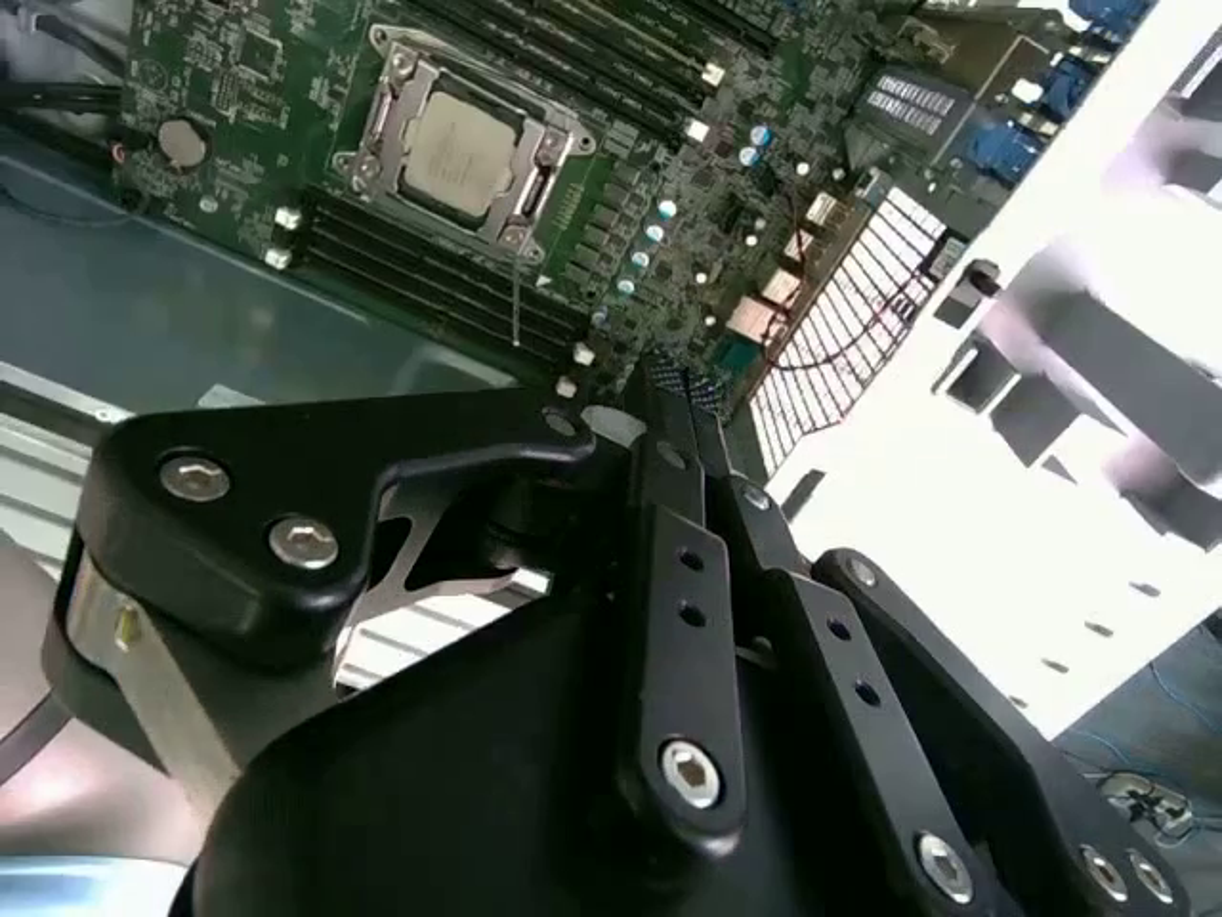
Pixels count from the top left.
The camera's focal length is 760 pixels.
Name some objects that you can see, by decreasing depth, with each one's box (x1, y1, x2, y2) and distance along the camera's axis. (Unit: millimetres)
- white perforated metal panel: [769, 0, 1222, 736], 467 mm
- black RAM slot: [311, 252, 563, 374], 365 mm
- black RAM slot: [306, 237, 571, 365], 357 mm
- black RAM slot: [311, 224, 573, 348], 352 mm
- black RAM slot: [307, 191, 588, 340], 340 mm
- green motherboard: [116, 0, 878, 394], 331 mm
- black RAM slot: [474, 0, 703, 117], 303 mm
- black RAM slot: [416, 0, 682, 139], 302 mm
- black RAM slot: [538, 0, 714, 105], 298 mm

